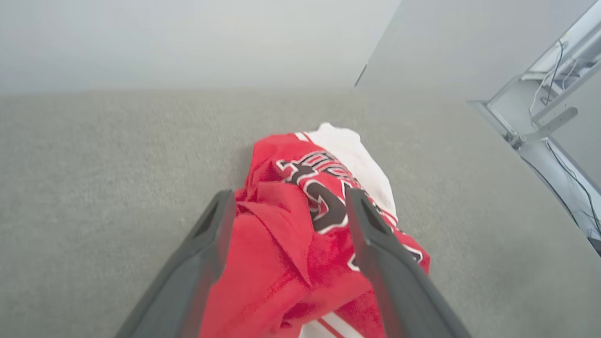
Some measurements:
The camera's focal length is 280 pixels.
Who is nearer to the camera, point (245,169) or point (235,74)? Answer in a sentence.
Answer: Of point (245,169) and point (235,74), the shallower in depth is point (245,169).
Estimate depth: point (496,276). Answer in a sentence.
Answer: The z-distance from the camera to point (496,276) is 0.342 metres.
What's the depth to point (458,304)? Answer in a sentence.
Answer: In camera coordinates, point (458,304) has a depth of 0.300 metres.
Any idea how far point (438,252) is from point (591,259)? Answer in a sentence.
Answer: The Euclidean distance from point (438,252) to point (591,259) measures 0.323 metres.
